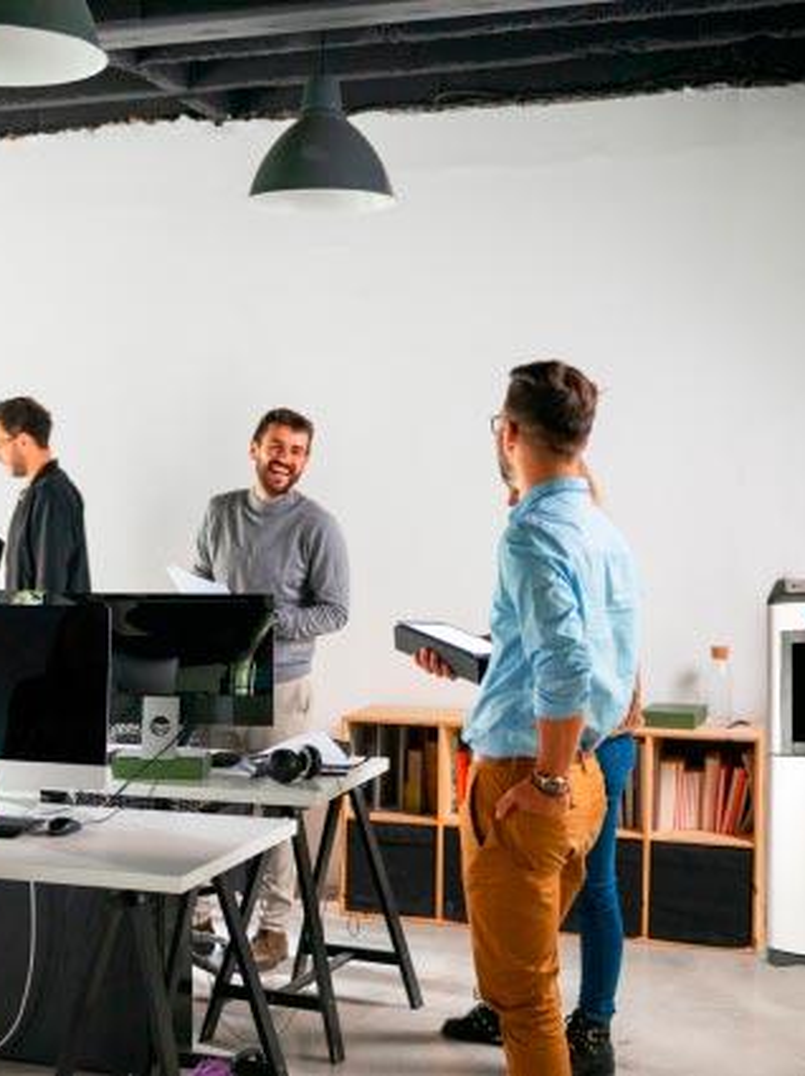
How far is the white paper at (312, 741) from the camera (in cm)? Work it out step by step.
Opposite edges: (264, 749), (352, 764)
Physical size ≈ 24.2 cm
Apparent size = √((352 − 264)² + (764 − 749)²) = 89 px
Focal length ≈ 1730 px
Distance from the camera = focal length × physical size ÷ apparent size = 1730 × 24.2 ÷ 89 = 470.4 cm
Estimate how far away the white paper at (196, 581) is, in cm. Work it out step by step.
Opposite edges: (167, 567), (227, 593)
Physical size ≈ 18.2 cm
Apparent size = √((227 − 167)² + (593 − 567)²) = 65 px
Distance from the camera = focal length × physical size ÷ apparent size = 1730 × 18.2 ÷ 65 = 484.4 cm
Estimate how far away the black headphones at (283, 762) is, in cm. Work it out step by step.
Opposite edges: (253, 770), (321, 762)
Physical size ≈ 17.7 cm
Apparent size = √((321 − 253)² + (770 − 762)²) = 68 px
Distance from the camera = focal length × physical size ÷ apparent size = 1730 × 17.7 ÷ 68 = 450.3 cm
